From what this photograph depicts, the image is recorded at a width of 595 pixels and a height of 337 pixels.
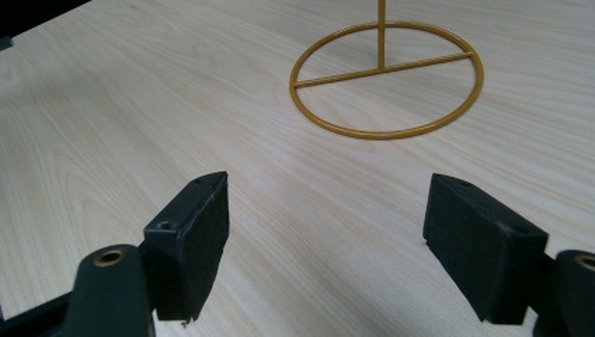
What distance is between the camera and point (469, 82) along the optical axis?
24.1cm

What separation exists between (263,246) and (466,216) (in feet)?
0.42

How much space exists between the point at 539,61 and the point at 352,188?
19.0cm

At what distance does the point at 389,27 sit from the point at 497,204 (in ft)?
0.92

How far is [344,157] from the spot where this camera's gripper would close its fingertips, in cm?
10.8

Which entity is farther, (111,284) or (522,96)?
(522,96)

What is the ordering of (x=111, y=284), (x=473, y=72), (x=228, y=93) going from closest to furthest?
(x=111, y=284)
(x=473, y=72)
(x=228, y=93)

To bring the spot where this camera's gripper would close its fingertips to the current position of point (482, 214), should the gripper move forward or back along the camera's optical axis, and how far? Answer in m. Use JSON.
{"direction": "back", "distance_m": 0.038}

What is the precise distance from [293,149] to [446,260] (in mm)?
154

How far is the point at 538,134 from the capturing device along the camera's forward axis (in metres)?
0.20

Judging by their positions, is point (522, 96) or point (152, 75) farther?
point (152, 75)

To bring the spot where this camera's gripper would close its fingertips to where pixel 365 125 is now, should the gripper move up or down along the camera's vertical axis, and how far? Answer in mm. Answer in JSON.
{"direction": "up", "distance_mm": 39}

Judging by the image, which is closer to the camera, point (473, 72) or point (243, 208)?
point (243, 208)

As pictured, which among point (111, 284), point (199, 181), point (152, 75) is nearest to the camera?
point (111, 284)

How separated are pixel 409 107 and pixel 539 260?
0.609ft

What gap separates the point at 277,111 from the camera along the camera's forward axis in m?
0.26

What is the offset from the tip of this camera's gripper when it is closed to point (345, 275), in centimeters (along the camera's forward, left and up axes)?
(5.4, -1.8, -5.2)

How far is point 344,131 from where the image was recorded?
0.23 metres

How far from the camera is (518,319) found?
70 millimetres

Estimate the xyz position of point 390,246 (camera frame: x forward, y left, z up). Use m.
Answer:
(0.172, -0.053, -0.044)

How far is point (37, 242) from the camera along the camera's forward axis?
218 mm

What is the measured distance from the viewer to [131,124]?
286 millimetres

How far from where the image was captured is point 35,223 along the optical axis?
0.23m

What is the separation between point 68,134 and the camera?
0.29 meters

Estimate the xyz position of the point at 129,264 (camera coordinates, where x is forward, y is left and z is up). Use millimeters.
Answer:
(61, 34, -19)

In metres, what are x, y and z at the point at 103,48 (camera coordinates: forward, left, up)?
(0.403, 0.258, 0.160)

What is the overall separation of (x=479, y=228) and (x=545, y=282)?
0.02 m
